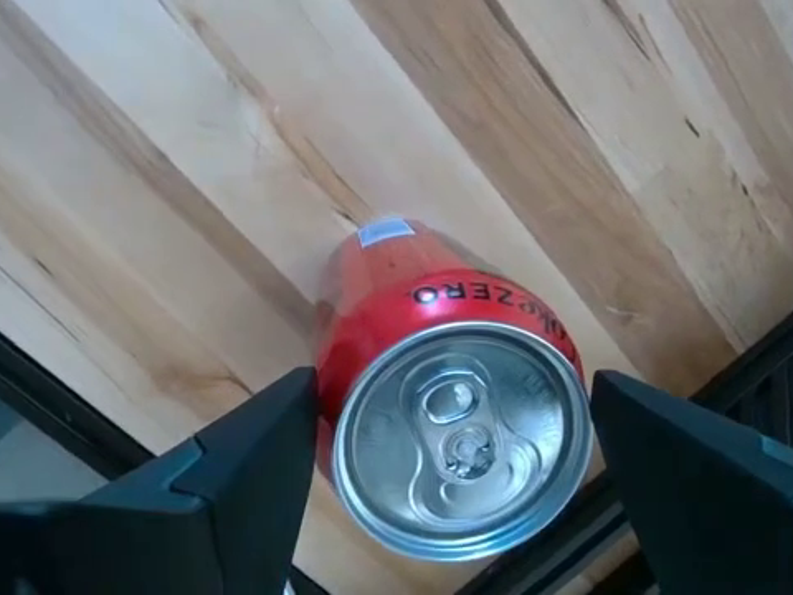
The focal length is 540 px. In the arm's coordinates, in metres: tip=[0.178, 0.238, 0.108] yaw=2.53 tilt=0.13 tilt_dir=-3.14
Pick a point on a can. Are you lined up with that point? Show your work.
Can: pixel (453, 453)
Spot straight below the gripper: (468, 390)
Gap right in the picture ≈ -0.004 m
Gap up in the picture ≈ -0.012 m
Picture right, in the arm's axes = (cos(yaw), sin(yaw)) = (cos(2.53), sin(2.53)) = (-0.819, 0.574)
Picture up, in the arm's axes = (-sin(yaw), cos(yaw)) = (-0.574, -0.819)
Move = gap right × picture right + gap up × picture up = -0.004 × (-0.819, 0.574) + (-0.012) × (-0.574, -0.819) = (0.010, 0.008) m
New position = tip + move = (0.178, 0.238) + (0.010, 0.008) = (0.188, 0.246) m
Length of the move = √(0.010² + 0.008²) = 0.013 m
Lined up (within 0.02 m)? 0.013 < 0.02, so yes
